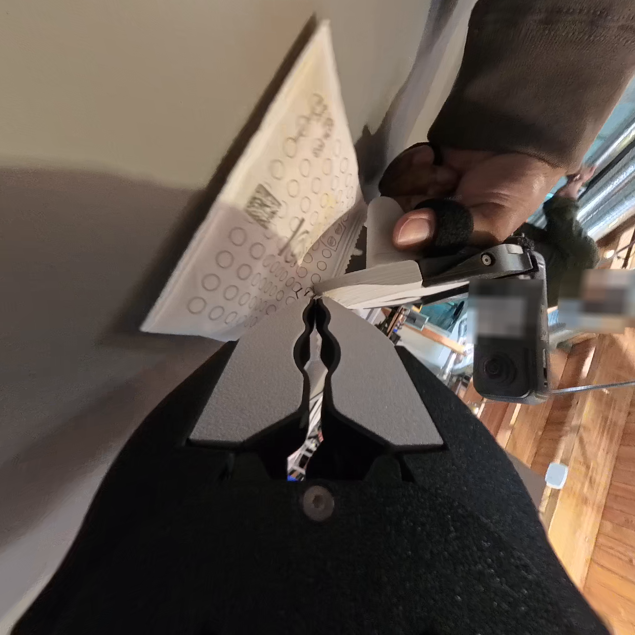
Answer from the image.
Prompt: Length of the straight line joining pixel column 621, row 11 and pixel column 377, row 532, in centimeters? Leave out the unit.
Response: 23.2

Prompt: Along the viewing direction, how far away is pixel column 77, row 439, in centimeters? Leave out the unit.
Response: 7.9

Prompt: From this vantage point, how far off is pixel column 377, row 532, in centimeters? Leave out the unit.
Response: 4.7

